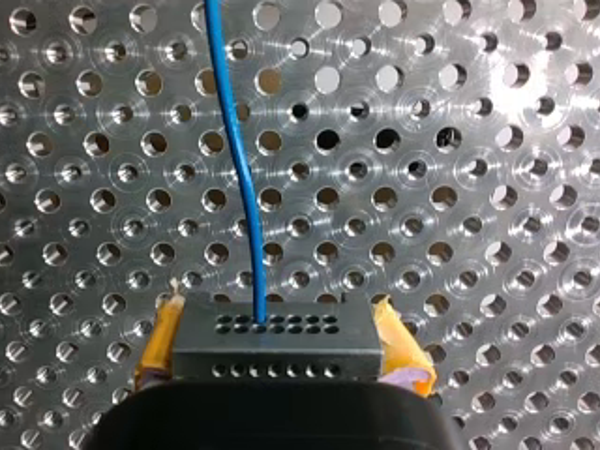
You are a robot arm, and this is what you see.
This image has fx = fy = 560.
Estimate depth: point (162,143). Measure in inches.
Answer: 8.0 inches
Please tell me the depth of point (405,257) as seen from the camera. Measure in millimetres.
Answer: 205 millimetres
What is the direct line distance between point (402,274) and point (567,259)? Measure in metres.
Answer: 0.057 metres
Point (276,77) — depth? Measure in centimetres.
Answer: 18.9 centimetres
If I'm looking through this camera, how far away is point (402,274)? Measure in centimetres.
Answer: 20.7 centimetres
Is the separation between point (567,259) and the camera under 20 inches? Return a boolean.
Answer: true
